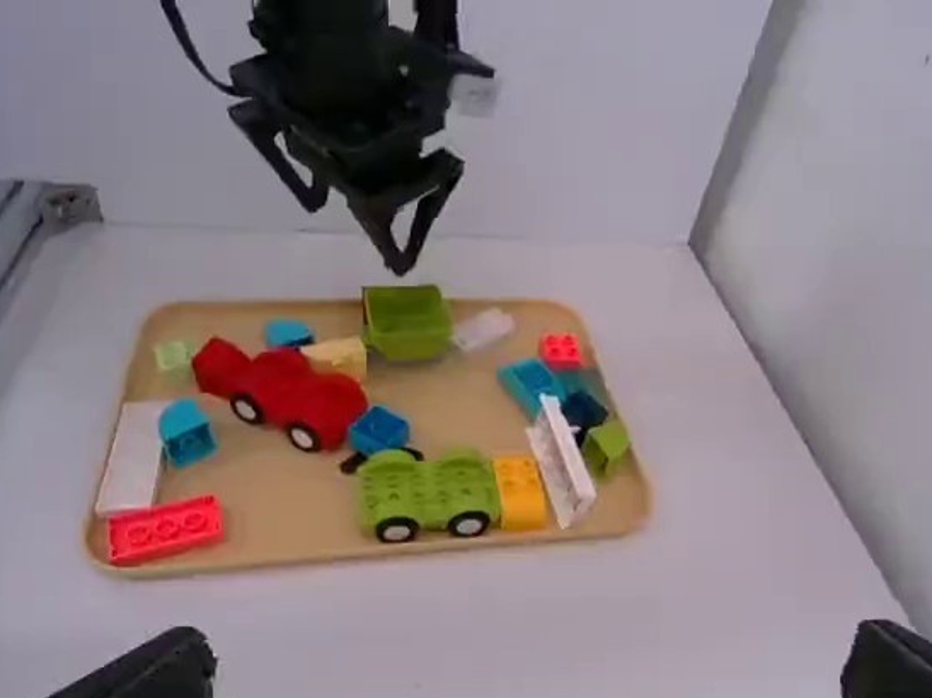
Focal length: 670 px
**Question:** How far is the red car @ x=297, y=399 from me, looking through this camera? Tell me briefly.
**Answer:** The range from the camera to the red car @ x=297, y=399 is 48.3 centimeters.

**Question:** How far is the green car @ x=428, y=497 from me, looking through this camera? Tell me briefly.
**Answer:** The range from the camera to the green car @ x=428, y=497 is 45.2 centimeters.

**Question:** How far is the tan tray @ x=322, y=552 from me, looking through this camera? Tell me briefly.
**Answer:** The range from the camera to the tan tray @ x=322, y=552 is 43.2 centimeters.

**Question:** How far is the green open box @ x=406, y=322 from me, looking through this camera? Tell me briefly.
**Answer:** The range from the camera to the green open box @ x=406, y=322 is 55.5 centimeters.

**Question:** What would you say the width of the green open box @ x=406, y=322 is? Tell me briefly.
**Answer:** The span of the green open box @ x=406, y=322 from edge to edge is 6.9 centimeters.

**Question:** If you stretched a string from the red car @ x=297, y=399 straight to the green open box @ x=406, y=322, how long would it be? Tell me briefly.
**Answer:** The distance separating the red car @ x=297, y=399 and the green open box @ x=406, y=322 is roughly 11.8 centimeters.

